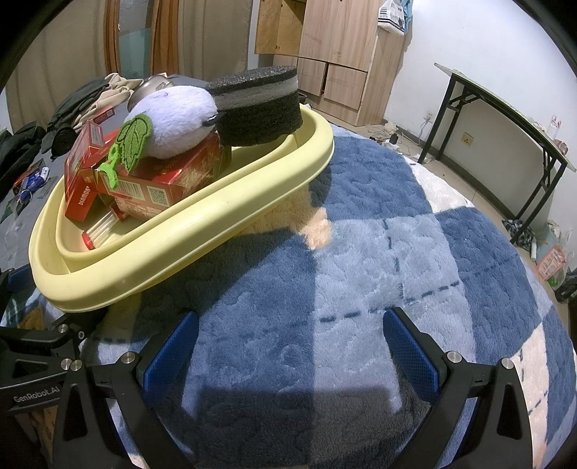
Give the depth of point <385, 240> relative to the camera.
15.7 centimeters
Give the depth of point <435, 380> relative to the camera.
6.2 centimeters
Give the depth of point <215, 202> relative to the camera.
11.8 centimeters
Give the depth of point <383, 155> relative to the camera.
21.5 centimeters
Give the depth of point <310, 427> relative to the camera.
8.7 centimeters
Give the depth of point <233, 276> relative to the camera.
13.6 centimeters
